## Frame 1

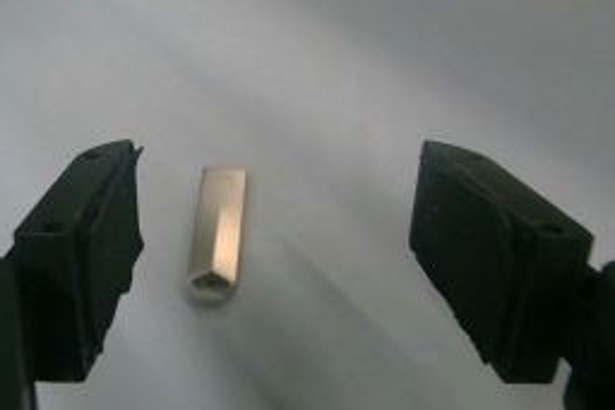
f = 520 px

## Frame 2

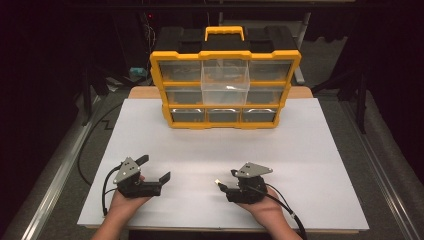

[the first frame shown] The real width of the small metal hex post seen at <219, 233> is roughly 0.012 m.
